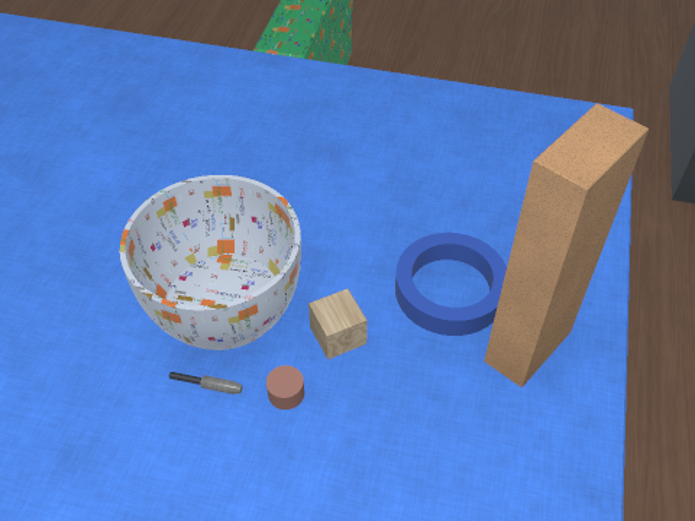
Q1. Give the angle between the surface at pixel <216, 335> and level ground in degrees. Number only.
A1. 81

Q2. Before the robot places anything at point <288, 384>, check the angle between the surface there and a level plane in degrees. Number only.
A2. 0

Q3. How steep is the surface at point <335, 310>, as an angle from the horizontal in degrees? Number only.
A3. 0

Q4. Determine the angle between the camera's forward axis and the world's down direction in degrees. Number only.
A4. 40

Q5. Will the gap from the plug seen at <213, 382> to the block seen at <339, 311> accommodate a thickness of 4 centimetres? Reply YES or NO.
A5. YES

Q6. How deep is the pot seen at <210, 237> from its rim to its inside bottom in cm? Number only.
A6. 9

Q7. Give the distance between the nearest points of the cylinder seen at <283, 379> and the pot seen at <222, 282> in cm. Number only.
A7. 3

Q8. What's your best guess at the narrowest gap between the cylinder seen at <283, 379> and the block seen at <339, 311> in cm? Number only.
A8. 3

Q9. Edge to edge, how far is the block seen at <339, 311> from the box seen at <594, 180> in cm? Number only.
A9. 11

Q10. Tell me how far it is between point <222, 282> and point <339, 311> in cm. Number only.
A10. 13

